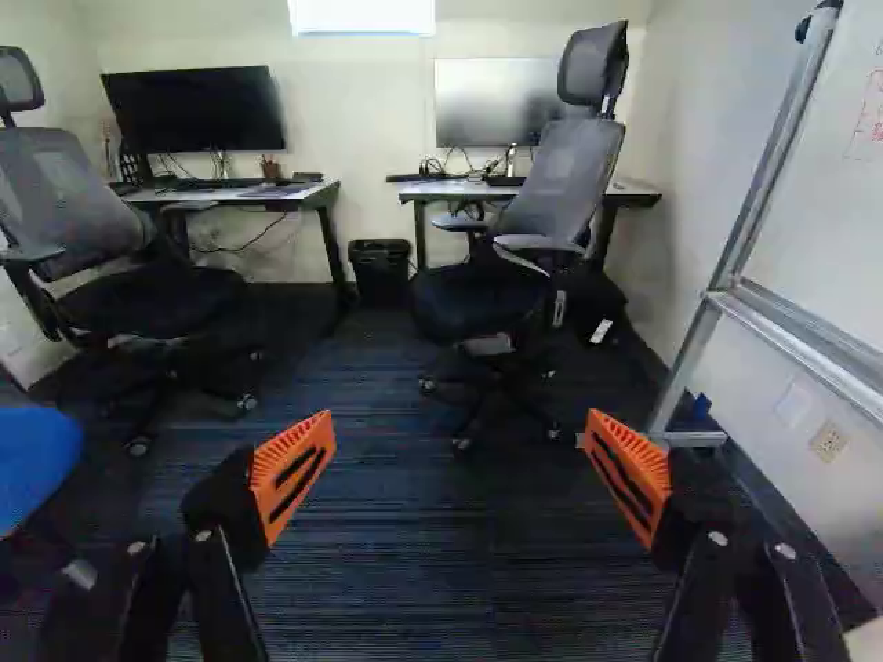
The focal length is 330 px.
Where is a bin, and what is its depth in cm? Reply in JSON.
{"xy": [378, 265], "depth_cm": 200.9}
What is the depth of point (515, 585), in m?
0.856
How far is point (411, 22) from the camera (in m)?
1.548
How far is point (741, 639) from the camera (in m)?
0.745
